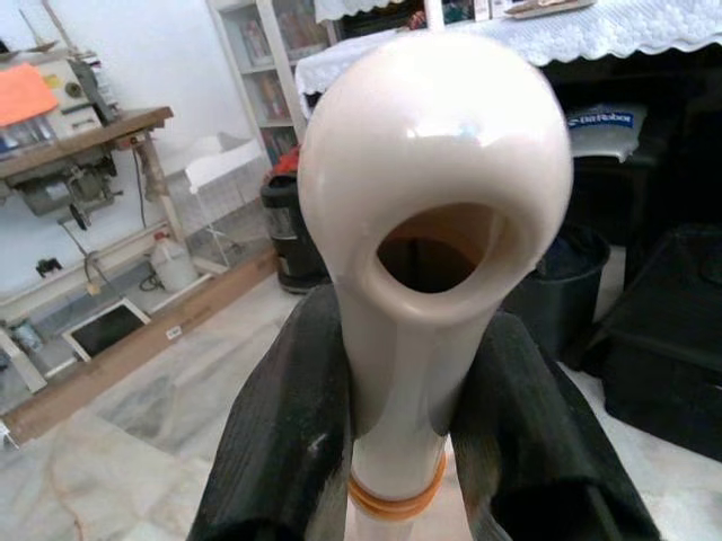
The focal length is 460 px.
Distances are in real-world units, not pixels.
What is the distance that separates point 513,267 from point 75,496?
1344mm

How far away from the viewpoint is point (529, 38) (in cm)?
103.6

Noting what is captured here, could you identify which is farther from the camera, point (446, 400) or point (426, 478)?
point (426, 478)

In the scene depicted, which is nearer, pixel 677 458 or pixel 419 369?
pixel 419 369

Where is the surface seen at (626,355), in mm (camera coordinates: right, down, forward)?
(489, 157, 860)

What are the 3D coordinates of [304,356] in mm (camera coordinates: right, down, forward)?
(-10, 13, 70)

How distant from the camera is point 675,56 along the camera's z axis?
35.86 inches

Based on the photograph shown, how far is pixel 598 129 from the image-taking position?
1026 millimetres

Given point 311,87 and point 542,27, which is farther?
point 311,87

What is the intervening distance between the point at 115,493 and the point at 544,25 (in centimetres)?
144.4

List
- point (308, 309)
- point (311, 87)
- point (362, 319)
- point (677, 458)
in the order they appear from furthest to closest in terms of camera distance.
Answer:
1. point (311, 87)
2. point (677, 458)
3. point (308, 309)
4. point (362, 319)

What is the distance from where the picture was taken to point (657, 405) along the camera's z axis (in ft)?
2.83

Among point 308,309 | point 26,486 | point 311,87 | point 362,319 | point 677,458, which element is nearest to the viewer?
point 362,319

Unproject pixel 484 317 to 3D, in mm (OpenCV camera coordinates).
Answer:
(16, 6, 62)

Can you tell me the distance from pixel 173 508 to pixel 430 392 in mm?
1092

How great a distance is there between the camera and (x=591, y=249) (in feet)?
3.35

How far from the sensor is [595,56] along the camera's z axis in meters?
0.98

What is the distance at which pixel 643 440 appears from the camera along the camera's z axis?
2.971 feet

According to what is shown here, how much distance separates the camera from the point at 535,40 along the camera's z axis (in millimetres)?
1031

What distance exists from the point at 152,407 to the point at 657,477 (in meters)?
1.20

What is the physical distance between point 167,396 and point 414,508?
1.33 meters

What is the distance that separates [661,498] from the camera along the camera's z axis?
2.693 ft

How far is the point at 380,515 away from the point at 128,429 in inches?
52.20
